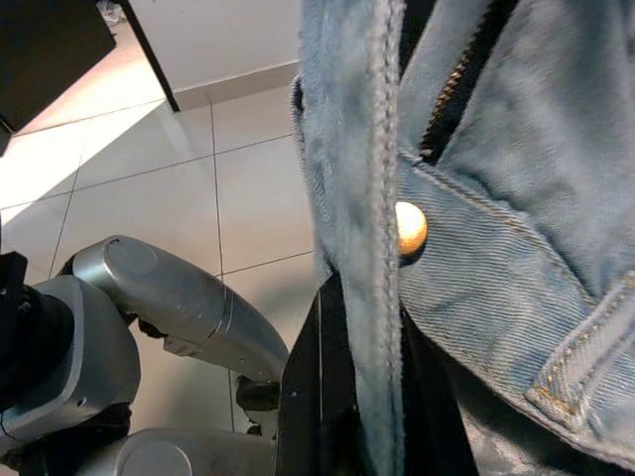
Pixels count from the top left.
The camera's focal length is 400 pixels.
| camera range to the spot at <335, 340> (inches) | 3 |
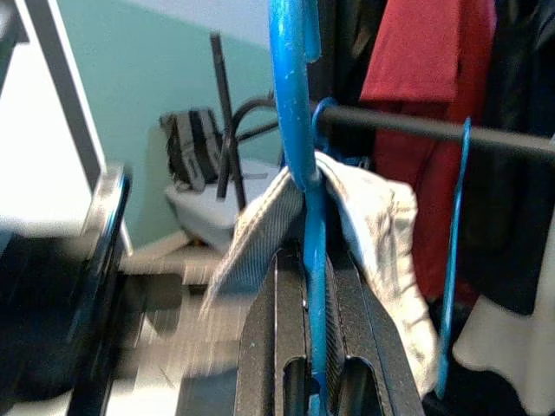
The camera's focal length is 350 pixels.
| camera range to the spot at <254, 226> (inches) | 4 |
